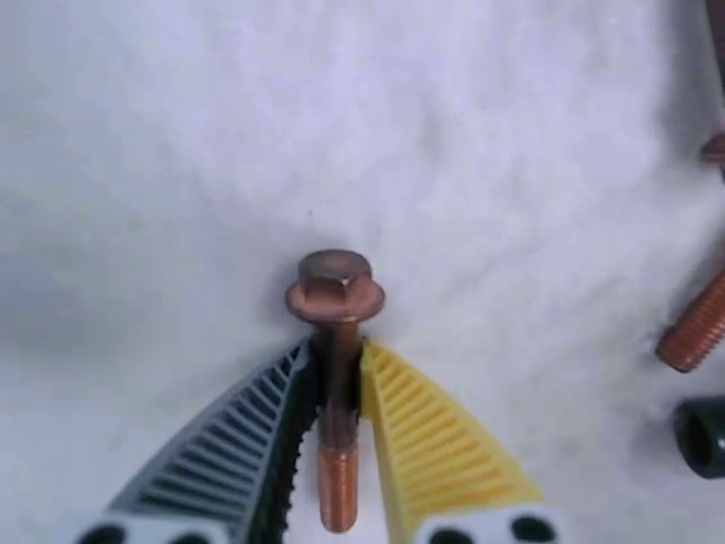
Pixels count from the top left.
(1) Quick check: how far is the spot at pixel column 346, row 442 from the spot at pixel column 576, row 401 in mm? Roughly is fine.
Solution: 60
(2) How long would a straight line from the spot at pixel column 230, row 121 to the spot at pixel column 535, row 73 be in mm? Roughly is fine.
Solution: 65
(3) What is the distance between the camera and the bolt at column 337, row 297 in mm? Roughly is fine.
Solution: 108
